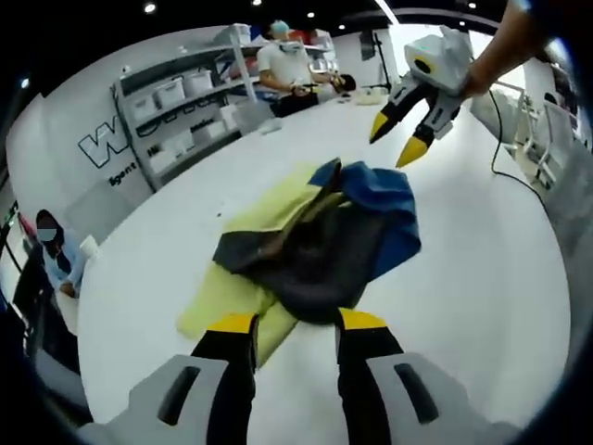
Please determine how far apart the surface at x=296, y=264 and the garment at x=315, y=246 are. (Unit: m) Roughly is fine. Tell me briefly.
The distance of the surface at x=296, y=264 from the garment at x=315, y=246 is about 0.03 metres.

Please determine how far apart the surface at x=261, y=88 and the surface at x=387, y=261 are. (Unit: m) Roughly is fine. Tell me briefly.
The distance of the surface at x=261, y=88 from the surface at x=387, y=261 is about 3.56 metres.

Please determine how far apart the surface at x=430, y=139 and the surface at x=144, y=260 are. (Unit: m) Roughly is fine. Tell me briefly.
The distance of the surface at x=430, y=139 from the surface at x=144, y=260 is about 0.51 metres.

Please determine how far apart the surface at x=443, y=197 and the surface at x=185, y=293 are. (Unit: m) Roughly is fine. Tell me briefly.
The distance of the surface at x=443, y=197 from the surface at x=185, y=293 is about 0.38 metres.

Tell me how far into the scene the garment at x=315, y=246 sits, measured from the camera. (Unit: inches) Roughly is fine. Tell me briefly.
From the viewpoint of this photo, the garment at x=315, y=246 is 8 inches away.

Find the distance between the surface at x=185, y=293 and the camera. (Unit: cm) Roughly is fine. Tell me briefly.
The range from the camera to the surface at x=185, y=293 is 21 centimetres.

